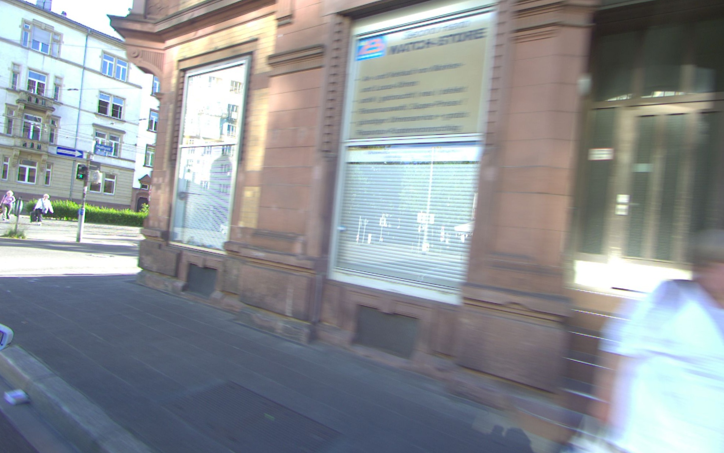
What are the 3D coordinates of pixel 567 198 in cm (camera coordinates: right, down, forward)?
(178, -24, 323)

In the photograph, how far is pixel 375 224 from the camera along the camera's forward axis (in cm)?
445

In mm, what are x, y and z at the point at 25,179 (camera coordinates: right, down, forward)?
(-30847, -4170, 34635)

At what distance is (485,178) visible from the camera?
11.5 feet

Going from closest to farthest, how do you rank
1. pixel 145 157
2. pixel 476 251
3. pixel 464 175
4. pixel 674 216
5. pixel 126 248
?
pixel 476 251, pixel 464 175, pixel 674 216, pixel 126 248, pixel 145 157

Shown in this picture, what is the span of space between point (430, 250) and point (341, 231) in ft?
3.90

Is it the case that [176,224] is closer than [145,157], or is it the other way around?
[176,224]

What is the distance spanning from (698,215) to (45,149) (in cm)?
4538

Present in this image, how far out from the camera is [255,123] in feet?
18.8

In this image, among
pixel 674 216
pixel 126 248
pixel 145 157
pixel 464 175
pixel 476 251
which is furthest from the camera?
pixel 145 157

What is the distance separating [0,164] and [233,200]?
4063 centimetres

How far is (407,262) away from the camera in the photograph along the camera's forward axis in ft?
13.7

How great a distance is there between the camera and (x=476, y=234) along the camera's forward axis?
351 centimetres

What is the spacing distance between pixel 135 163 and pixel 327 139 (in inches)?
1749

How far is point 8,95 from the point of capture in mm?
33429

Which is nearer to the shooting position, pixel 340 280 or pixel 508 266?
pixel 508 266

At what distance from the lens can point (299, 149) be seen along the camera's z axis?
478cm

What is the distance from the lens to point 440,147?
162 inches

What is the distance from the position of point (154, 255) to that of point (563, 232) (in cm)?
666

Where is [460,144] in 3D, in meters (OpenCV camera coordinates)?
(1.04, -0.83, 3.95)

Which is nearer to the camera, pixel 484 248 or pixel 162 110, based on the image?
pixel 484 248

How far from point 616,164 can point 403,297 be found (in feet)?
10.4

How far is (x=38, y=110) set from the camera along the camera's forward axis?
112ft
